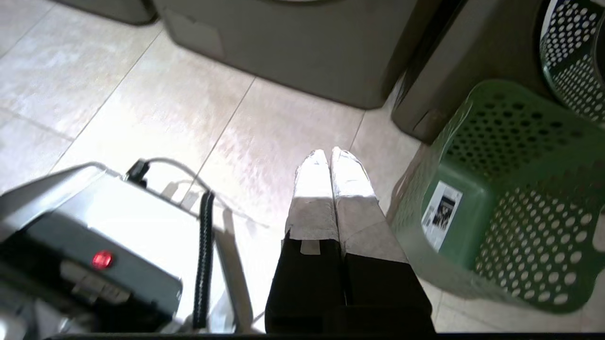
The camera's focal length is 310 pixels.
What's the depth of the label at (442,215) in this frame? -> Looks like 79.2 cm.
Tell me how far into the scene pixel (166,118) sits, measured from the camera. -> 82.6 cm.
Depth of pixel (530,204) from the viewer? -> I'd say 67.2 cm.
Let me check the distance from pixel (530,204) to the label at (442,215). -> Somewhere around 19.1 cm.
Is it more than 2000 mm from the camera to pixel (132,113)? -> nope
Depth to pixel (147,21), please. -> Pixel (147,21) sits about 91.3 cm away.
